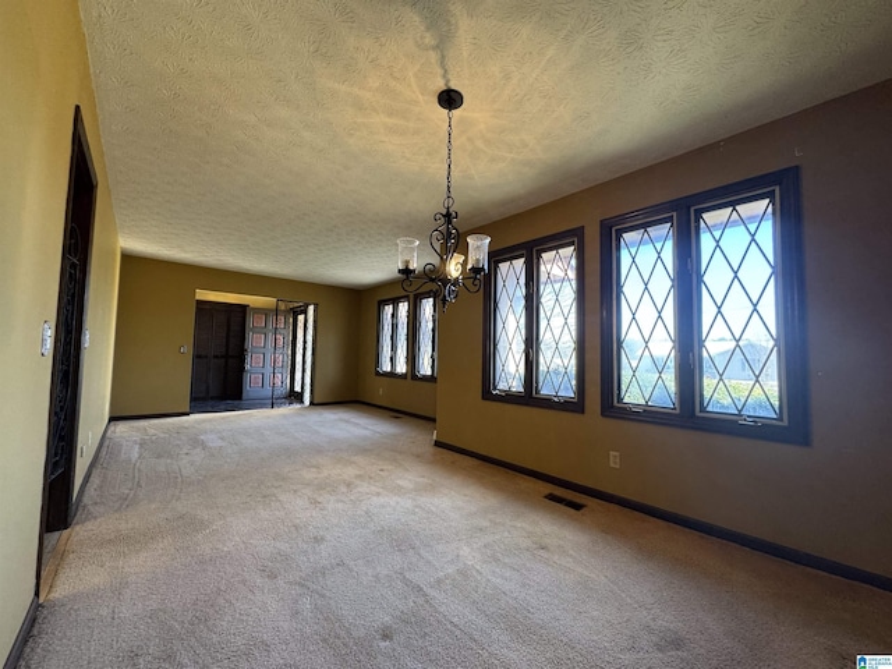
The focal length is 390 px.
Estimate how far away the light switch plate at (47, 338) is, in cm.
161.4
